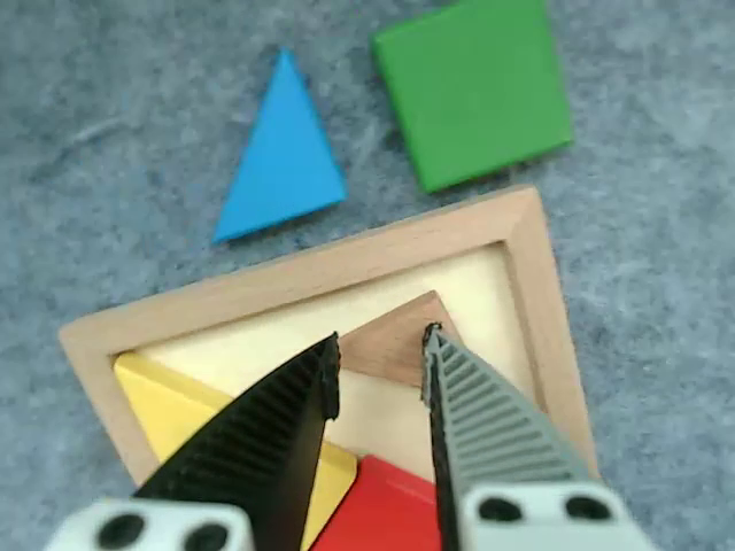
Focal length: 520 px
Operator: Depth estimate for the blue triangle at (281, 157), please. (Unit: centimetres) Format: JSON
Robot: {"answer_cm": 12}
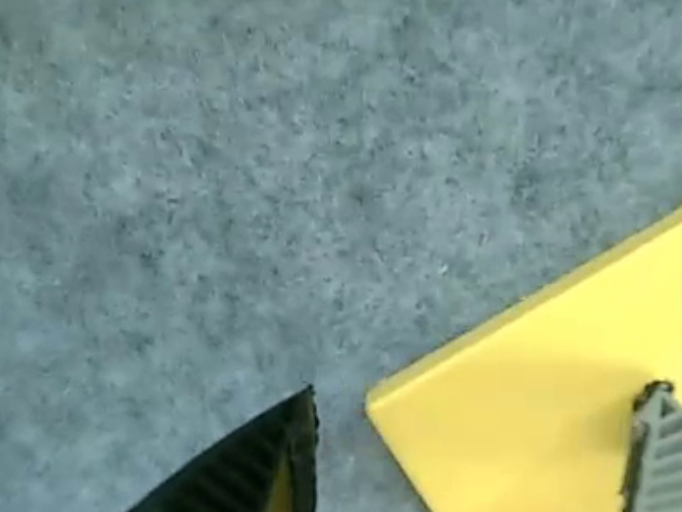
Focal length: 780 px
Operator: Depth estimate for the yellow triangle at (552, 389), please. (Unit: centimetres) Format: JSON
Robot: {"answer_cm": 12}
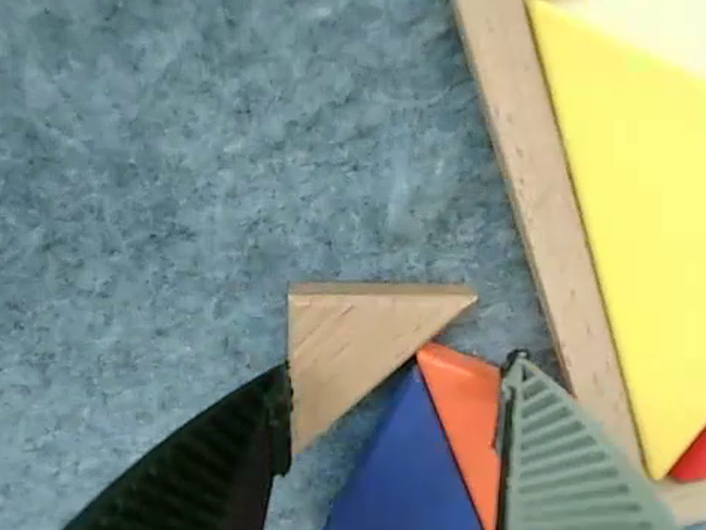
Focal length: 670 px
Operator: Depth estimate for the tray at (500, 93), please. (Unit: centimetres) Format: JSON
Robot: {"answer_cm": 11}
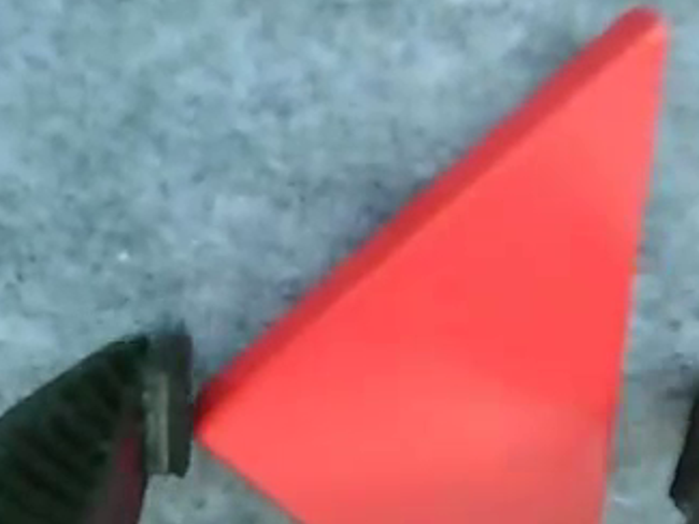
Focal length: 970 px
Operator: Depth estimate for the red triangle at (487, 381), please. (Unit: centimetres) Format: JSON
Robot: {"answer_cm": 12}
